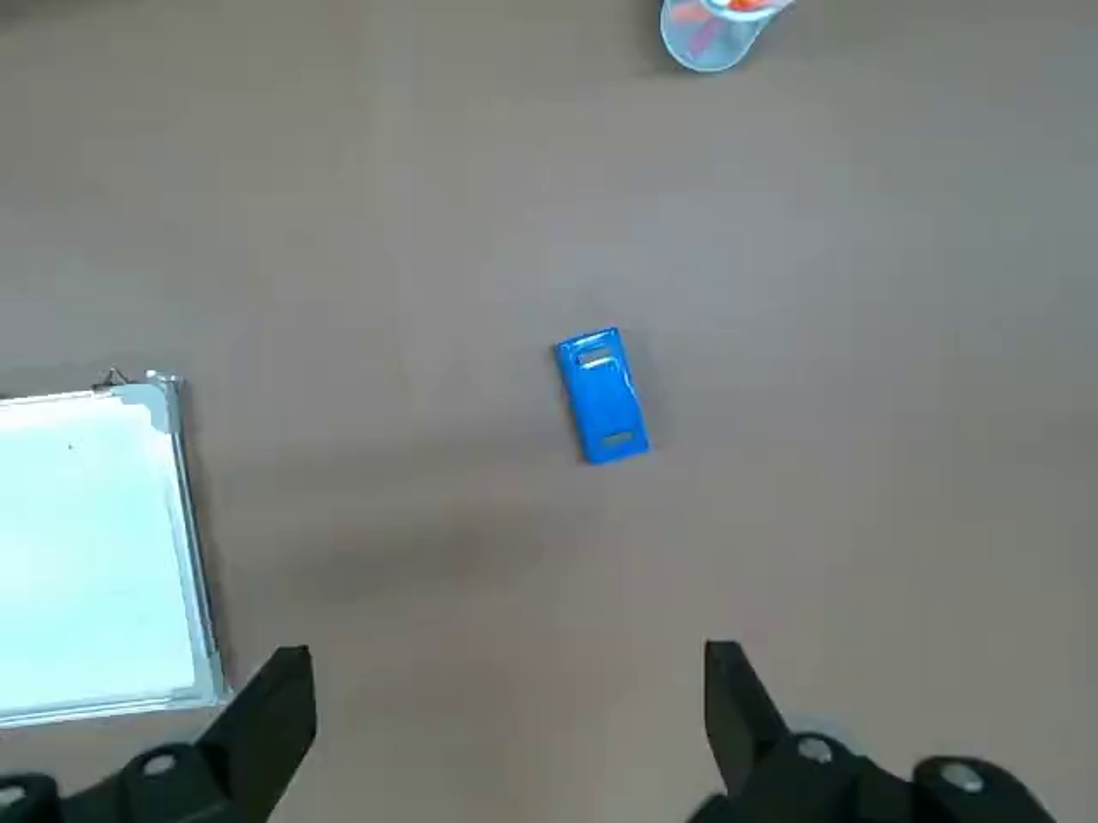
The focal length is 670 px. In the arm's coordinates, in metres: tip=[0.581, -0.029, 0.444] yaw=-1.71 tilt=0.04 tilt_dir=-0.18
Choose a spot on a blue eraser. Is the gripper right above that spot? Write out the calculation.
Blue eraser: at (592, 360)
Where the gripper would land: (542, 439)
Offset right in the image ≈ 0.042 m
Offset up in the image ≈ 0.068 m
Image right, in the arm's axes = (cos(yaw), sin(yaw)) = (cos(-1.71), sin(-1.71)) = (-0.139, -0.990)
Image up, in the arm's axes = (-sin(yaw), cos(yaw)) = (0.990, -0.139)
Move = offset right × image right + offset up × image up = 0.042 × (-0.139, -0.990) + 0.068 × (0.990, -0.139) = (0.061, -0.051) m
Goal = tip + move = (0.581, -0.029) + (0.061, -0.051) = (0.642, -0.080) m
Distance to move = √(0.061² + (-0.051)²) = 0.080 m
Lined up (within 0.02 m)? 0.080 ≥ 0.02, so no
